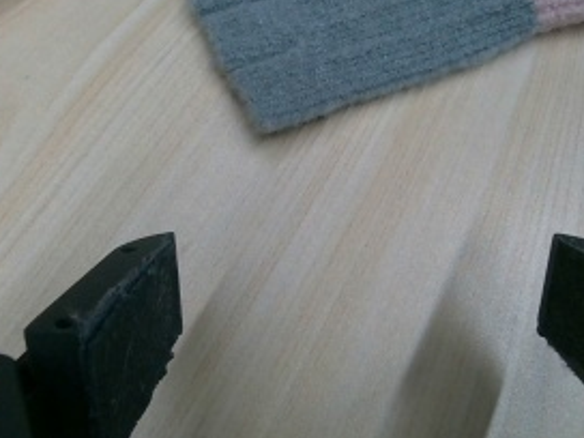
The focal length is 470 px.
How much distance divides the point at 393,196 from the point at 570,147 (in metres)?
0.06

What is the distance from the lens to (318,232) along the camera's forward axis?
120 mm

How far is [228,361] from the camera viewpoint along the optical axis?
106 mm

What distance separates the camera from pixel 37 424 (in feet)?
0.20

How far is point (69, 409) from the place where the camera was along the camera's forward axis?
0.06m

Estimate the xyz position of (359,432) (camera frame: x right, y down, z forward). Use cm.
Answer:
(1.5, 4.7, 10.0)

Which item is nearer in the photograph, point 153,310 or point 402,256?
point 153,310

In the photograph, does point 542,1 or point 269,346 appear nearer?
point 269,346

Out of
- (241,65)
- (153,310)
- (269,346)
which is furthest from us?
(241,65)

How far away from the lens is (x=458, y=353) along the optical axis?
0.352ft

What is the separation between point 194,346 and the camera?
0.352 feet

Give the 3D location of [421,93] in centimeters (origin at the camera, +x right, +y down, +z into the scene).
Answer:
(4.0, -3.9, 14.1)

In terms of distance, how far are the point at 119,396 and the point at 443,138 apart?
0.11 meters

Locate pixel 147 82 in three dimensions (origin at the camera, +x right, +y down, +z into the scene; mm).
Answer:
(-43, -40, 141)

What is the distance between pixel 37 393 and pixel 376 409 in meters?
0.07

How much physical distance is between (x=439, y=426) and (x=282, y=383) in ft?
0.12

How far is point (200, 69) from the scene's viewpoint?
14.3 centimetres

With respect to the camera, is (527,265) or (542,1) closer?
(527,265)

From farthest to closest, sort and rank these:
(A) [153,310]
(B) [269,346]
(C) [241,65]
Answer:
(C) [241,65], (B) [269,346], (A) [153,310]

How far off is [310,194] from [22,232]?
7.3 centimetres

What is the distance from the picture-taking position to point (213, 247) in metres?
0.12

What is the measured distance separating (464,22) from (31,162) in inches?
5.20

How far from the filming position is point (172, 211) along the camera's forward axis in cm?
12.2
